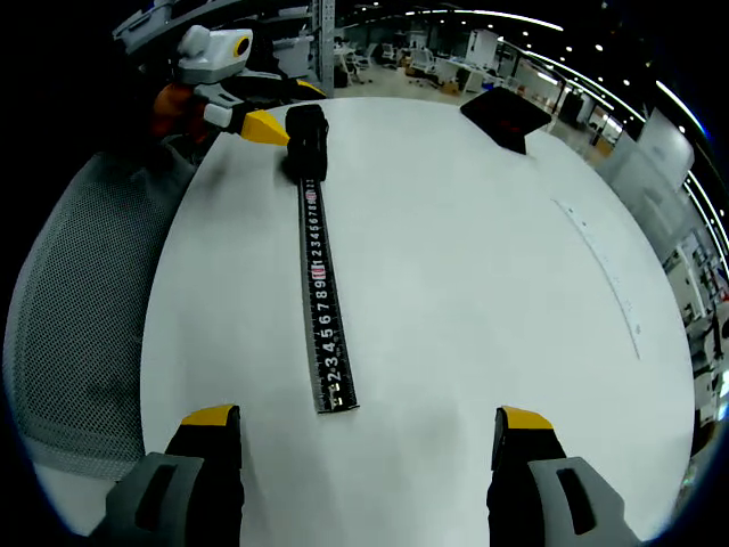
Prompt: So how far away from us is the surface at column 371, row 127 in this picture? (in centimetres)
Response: About 31.8 cm.

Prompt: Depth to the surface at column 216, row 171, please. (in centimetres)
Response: About 26.3 cm.

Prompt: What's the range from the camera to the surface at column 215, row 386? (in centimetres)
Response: About 13.9 cm.

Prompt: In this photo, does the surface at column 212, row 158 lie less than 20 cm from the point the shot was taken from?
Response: No.

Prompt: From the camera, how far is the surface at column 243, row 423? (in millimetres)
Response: About 129 mm.

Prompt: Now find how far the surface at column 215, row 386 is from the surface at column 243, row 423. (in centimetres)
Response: About 3.4 cm.

